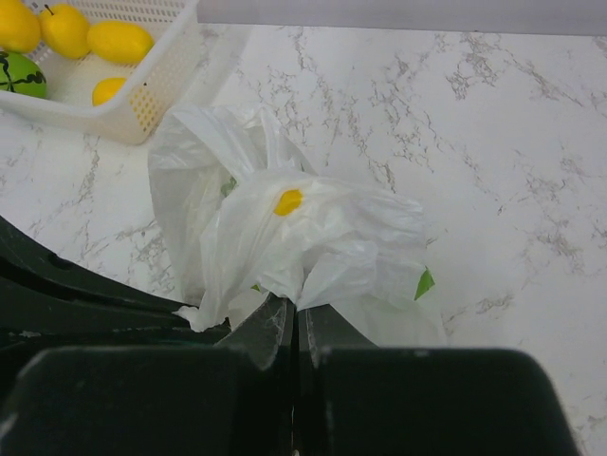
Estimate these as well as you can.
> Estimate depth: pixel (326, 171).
Somewhere near 463 mm.
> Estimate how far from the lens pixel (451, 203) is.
417 mm, roughly.
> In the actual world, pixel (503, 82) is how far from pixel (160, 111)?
I get 476 mm.
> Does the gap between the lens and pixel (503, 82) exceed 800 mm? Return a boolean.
False
